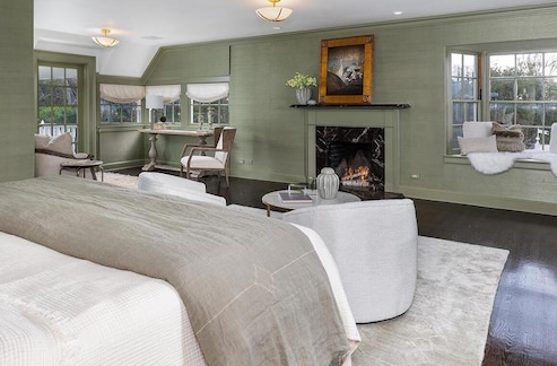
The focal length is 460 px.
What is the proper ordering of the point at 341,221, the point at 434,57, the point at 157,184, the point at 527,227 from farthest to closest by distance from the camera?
the point at 434,57 → the point at 527,227 → the point at 157,184 → the point at 341,221

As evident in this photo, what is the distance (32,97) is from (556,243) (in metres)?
5.27

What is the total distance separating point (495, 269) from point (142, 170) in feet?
23.0

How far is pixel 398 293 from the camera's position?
8.74 ft

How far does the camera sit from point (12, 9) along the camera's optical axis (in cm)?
443

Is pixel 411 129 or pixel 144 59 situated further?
pixel 144 59

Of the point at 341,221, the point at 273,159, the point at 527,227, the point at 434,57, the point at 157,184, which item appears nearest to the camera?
the point at 341,221

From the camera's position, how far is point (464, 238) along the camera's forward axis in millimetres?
4434

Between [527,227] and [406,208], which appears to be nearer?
[406,208]

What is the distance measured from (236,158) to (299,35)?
2.44 m

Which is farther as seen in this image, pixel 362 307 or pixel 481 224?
pixel 481 224

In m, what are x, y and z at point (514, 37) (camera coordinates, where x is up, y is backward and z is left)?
(1.75, -5.53, -2.84)

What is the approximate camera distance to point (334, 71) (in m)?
6.85

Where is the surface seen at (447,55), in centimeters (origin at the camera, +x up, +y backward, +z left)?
(169, -611, -225)

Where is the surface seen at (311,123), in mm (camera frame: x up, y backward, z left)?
(934, -7220, -514)

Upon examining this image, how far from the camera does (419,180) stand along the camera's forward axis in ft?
21.0

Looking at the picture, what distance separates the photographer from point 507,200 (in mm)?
5748

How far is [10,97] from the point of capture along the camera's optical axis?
448 centimetres

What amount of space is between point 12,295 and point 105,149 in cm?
813

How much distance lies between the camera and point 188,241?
5.41ft

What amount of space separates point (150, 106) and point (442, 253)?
22.0 ft

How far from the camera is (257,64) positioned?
25.6ft

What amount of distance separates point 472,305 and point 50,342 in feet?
8.36
